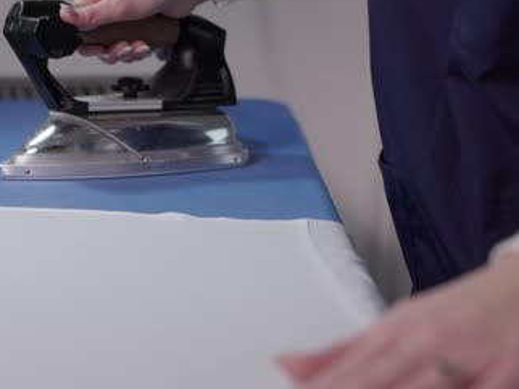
The estimated depth of the steam iron near (136, 104) from the camera is 4 ft.
